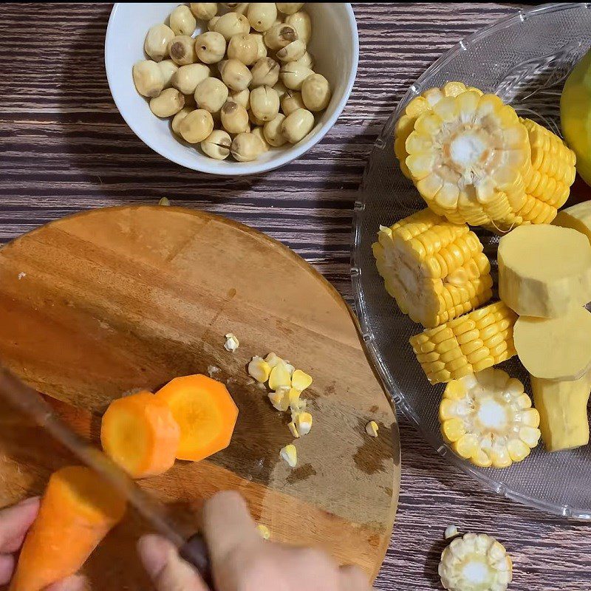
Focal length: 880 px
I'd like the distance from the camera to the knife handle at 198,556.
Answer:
0.401 meters
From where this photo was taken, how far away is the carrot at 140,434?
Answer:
0.412 meters
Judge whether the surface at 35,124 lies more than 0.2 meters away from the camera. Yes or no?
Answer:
Yes
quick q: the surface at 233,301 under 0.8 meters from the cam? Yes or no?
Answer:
Yes
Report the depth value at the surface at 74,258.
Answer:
0.432 meters
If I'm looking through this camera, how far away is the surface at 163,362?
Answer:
0.438 meters
